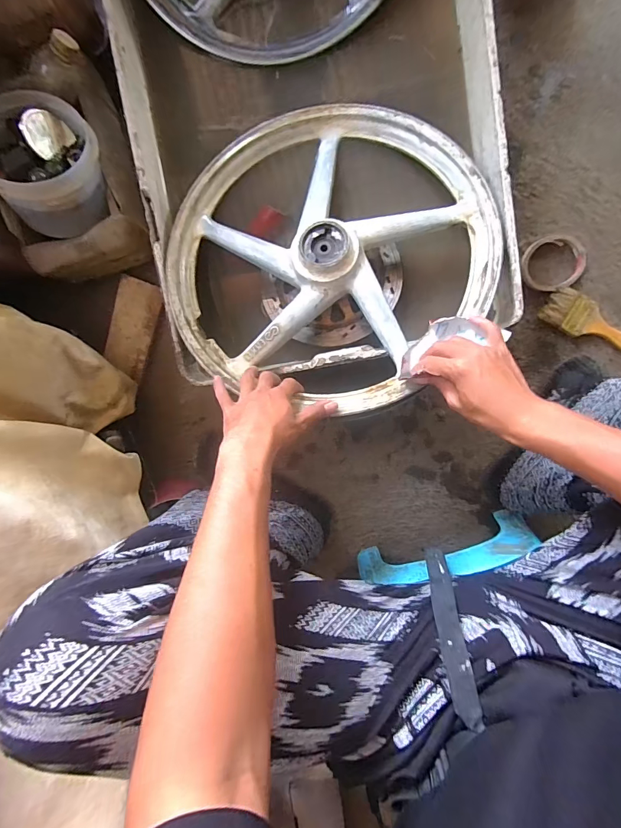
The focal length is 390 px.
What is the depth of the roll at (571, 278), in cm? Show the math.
Edges: (520, 263), (586, 263)
Physical size ≈ 10.2 cm
Size in the image = 586 − 520 = 66 px
Distance from the camera = focal length × physical size / size in the image = 390 × 10.2 / 66 = 60.3 cm
